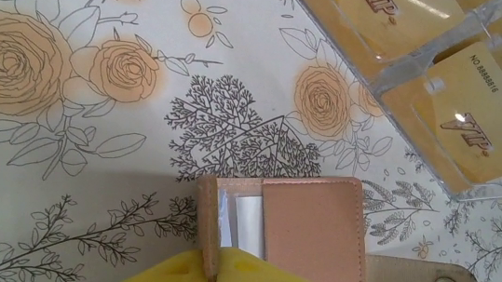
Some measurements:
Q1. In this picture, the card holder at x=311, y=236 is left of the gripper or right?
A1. The side of the gripper that the card holder at x=311, y=236 is on is the right.

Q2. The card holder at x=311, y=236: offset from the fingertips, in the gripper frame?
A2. In the tool frame, the offset from the fingertips to the card holder at x=311, y=236 is 46 mm to the right, 42 mm down and 59 mm forward.

